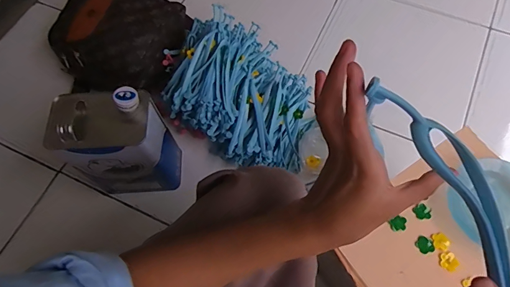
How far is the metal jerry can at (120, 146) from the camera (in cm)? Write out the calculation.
Edges: (42, 144), (177, 144)
Actual span ≈ 25.8 cm
Apparent span = 177 − 42 = 135 px
Focal length ≈ 360 px
Distance from the camera = focal length × actual span / apparent span = 360 × 25.8 / 135 = 68.8 cm
